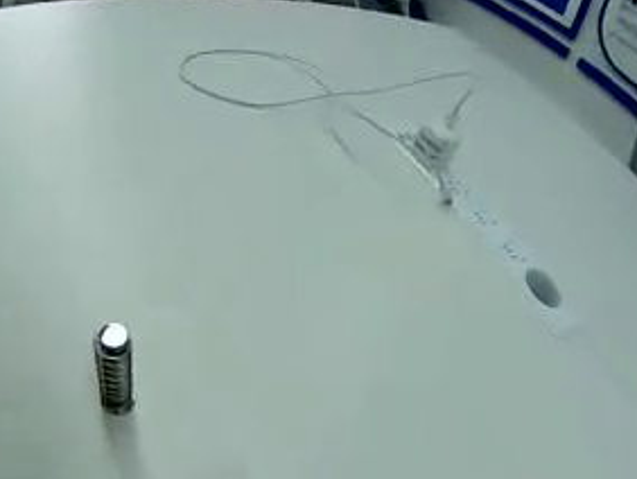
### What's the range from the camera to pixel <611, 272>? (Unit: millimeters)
Roughly 453 mm.

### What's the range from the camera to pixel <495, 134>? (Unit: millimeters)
Roughly 602 mm.

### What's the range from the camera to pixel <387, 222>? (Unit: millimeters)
Roughly 374 mm.

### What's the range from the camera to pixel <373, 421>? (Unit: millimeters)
Roughly 242 mm.

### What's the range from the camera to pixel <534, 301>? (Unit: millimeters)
Roughly 365 mm.

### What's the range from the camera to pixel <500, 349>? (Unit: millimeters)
Roughly 313 mm.

